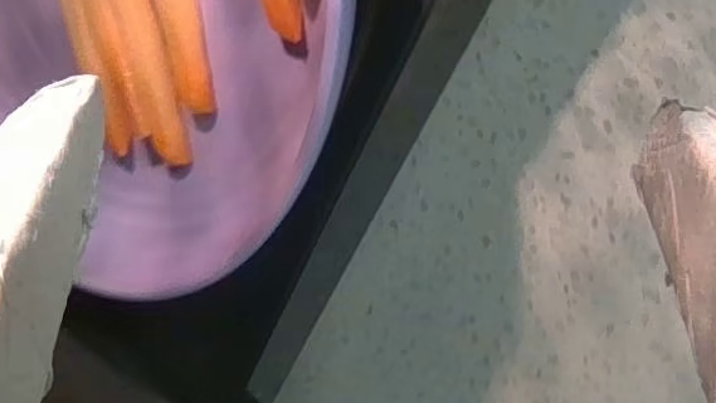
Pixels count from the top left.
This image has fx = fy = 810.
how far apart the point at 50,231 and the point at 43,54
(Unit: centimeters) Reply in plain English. About 15.9 cm apart.
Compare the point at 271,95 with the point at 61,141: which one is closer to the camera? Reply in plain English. The point at 61,141 is closer to the camera.
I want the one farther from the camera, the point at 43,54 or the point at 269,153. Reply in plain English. The point at 43,54 is the more distant one.
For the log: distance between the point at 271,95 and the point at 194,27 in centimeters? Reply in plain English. Just about 2.7 cm.
